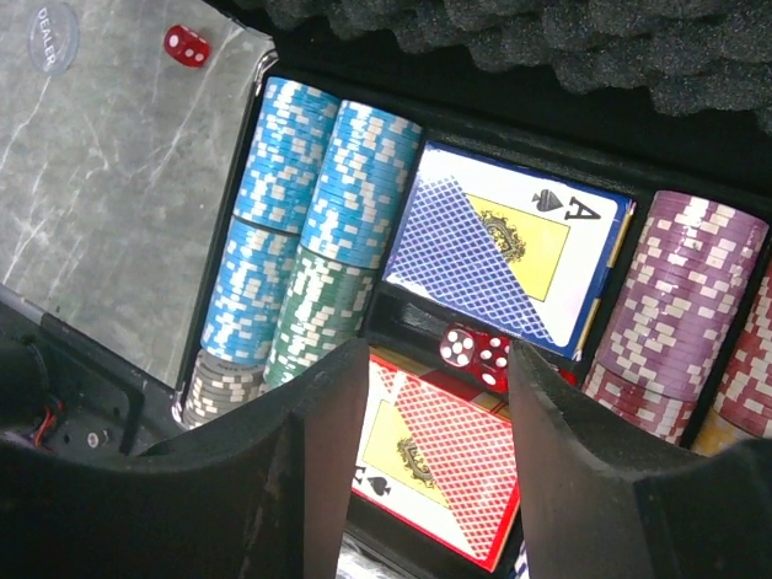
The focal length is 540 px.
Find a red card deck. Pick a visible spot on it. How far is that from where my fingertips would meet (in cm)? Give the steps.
Where the fingertips would meet: at (435, 351), depth ≈ 14.9 cm
Red card deck: at (446, 440), depth ≈ 22.9 cm
Forward = object depth - fingertip depth = 22.9 - 14.9 = 8.0 cm
Right of the fingertips ≈ 0.2 cm
Down from the fingertips ≈ 4.9 cm
Total distance = √(forward² + right² + down²) = √(8.0² + 0.2² + 4.9²) = 9.4 cm
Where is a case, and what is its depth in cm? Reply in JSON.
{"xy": [725, 157], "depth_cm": 18.0}
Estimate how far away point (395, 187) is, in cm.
23.7
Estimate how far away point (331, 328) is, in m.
0.24
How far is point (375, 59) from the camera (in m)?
0.23
